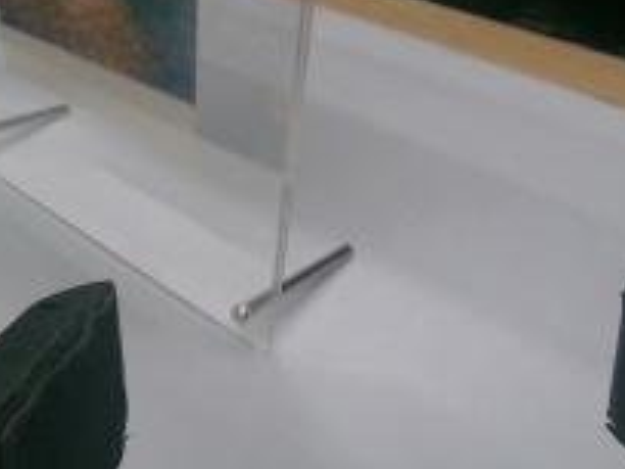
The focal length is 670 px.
Question: distance camera the surface at (249, 311)
Measure in metres. Roughly is fine. Number only.
Answer: 0.28

Question: Looking at this photo, would you say the surface at (418, 118) is nearer to the camera than the surface at (390, 26)? Return a boolean.
Answer: true

Question: Out of the surface at (549, 148) and the surface at (387, 421), which is closer in?
Answer: surface at (387, 421)

Question: Give me the range from the camera to the surface at (53, 41). Measure in metres. Roughly is fine. Number only.
Answer: 0.30

Question: Based on this photo, what's the distance between the surface at (249, 311) and the surface at (173, 372), in metres? Roughly is fine. Number only.
Answer: 0.04

Question: Depth estimate for the surface at (173, 372), please. Measure in metres. Roughly is fine. Number only.
Answer: 0.26

Question: The surface at (387, 421) from the surface at (390, 26), distance, in metres? Roughly is fine. Number only.
Answer: 0.38

